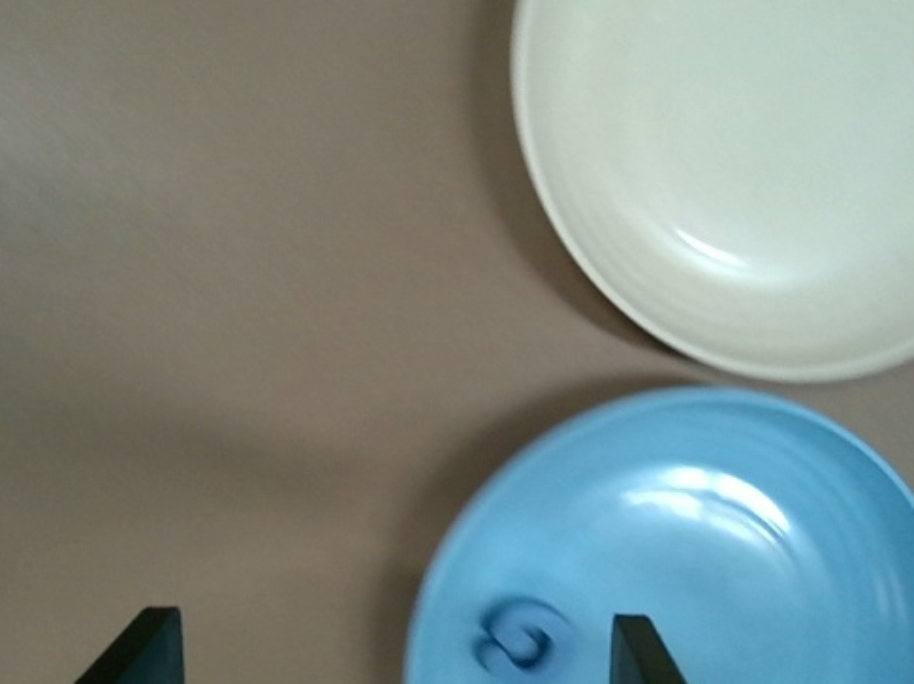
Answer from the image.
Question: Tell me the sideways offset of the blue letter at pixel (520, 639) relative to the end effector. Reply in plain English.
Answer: Lining my fingers up with the blue letter at pixel (520, 639) takes a sideways move of 1.5 inches to the right.

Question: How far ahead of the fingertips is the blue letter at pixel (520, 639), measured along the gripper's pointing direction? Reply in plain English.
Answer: The blue letter at pixel (520, 639) lies ahead of the gripper tips, along the gripper axis, by 3.6 inches.

